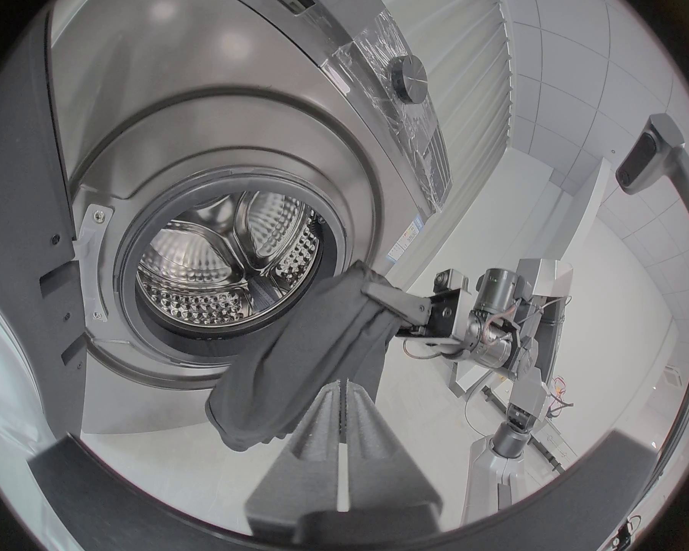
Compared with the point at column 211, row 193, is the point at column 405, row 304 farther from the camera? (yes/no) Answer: Yes
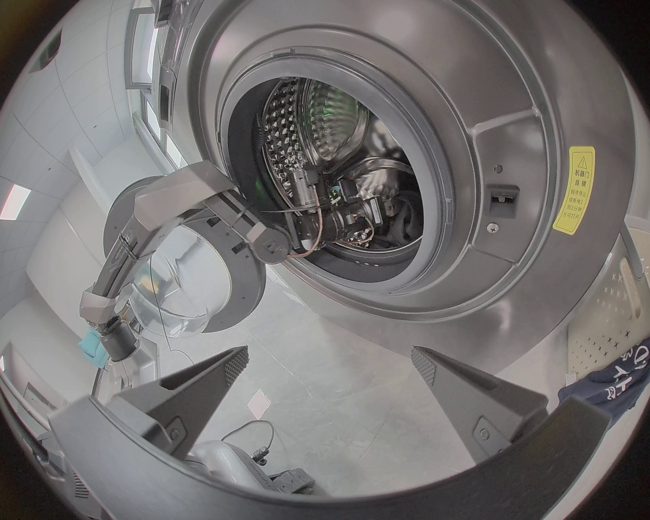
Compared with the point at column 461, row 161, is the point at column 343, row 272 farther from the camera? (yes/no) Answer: Yes
